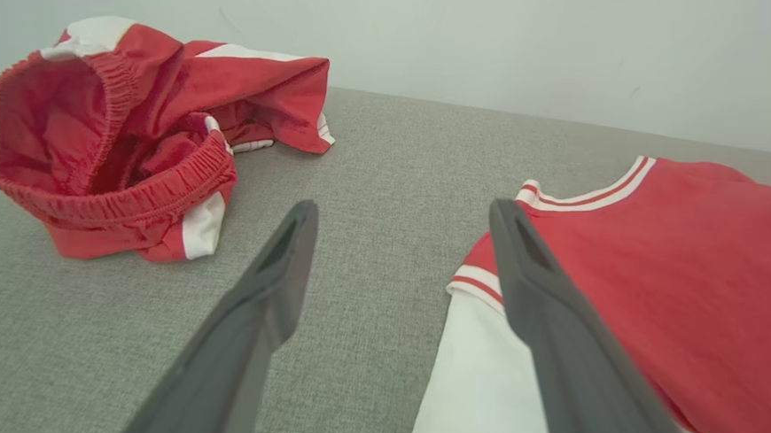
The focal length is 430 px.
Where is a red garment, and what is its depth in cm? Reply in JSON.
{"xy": [120, 115], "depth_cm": 20.9}
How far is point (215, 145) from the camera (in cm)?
22.9
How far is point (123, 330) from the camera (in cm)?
19.6
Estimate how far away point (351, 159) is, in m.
0.319
